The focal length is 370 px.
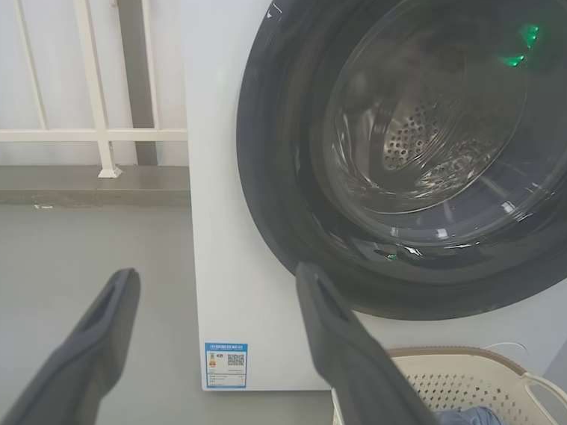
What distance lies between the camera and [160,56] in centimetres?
121.8

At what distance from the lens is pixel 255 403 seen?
604 millimetres

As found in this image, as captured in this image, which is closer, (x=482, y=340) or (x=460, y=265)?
(x=460, y=265)

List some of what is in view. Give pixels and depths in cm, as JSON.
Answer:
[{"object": "basket", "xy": [496, 361], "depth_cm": 57.5}]

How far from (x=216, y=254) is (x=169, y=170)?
0.970 metres

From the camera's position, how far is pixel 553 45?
0.427 meters

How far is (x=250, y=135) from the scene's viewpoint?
1.274ft

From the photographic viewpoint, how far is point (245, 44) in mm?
374

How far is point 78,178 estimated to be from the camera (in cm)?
127.3

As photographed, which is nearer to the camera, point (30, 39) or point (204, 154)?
point (204, 154)

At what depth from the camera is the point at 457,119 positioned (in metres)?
0.485

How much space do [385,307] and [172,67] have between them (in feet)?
3.559

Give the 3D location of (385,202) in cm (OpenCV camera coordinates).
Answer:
(13.4, -1.1, 51.6)

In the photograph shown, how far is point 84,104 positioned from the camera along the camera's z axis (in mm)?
1202

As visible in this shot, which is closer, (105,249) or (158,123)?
(105,249)

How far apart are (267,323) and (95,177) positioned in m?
1.043

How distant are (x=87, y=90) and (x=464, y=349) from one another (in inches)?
50.02

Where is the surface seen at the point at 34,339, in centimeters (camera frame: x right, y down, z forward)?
(-50.3, 25.8, 66.5)
